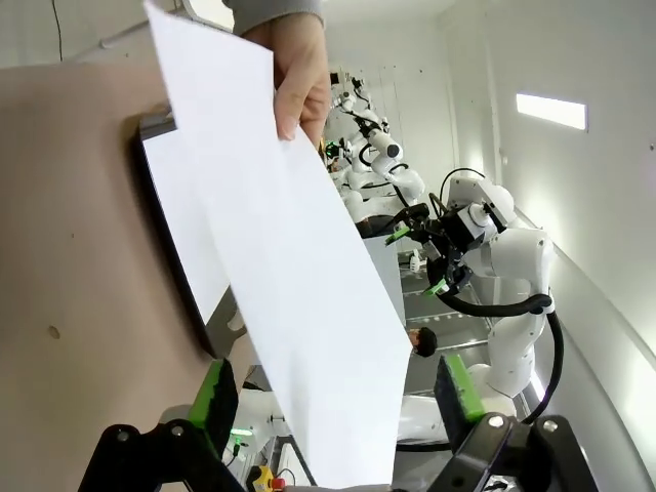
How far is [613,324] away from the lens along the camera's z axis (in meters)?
1.91

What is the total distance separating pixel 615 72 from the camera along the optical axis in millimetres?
1434

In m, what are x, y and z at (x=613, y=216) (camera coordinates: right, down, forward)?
(1.798, -0.195, 1.812)

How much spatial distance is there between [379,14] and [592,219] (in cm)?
347.1

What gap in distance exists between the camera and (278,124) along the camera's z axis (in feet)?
0.75

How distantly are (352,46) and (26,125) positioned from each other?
478.4 cm

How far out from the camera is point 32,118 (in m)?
0.25

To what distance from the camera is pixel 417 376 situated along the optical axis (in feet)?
13.06

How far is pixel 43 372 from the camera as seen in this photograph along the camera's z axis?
0.783 feet

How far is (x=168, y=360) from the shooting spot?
44.5 centimetres

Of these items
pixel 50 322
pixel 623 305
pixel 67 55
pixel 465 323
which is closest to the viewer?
pixel 50 322

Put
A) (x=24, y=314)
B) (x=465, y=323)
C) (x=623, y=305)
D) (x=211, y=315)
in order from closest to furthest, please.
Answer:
(x=24, y=314)
(x=211, y=315)
(x=623, y=305)
(x=465, y=323)

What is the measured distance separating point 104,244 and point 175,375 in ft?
0.69

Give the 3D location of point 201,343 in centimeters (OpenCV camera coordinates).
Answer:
(-19.2, 14.8, 53.6)

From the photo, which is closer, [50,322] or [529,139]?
[50,322]

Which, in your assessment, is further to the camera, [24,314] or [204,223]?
[204,223]

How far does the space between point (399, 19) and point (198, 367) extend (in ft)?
16.11

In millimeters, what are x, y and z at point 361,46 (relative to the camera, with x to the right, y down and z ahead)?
(456, -2602, 4283)

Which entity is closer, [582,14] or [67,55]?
[67,55]

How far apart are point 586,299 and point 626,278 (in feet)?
1.86

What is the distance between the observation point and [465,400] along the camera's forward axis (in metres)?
0.11

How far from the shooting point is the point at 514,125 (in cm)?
302.9

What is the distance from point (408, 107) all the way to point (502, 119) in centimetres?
160.0
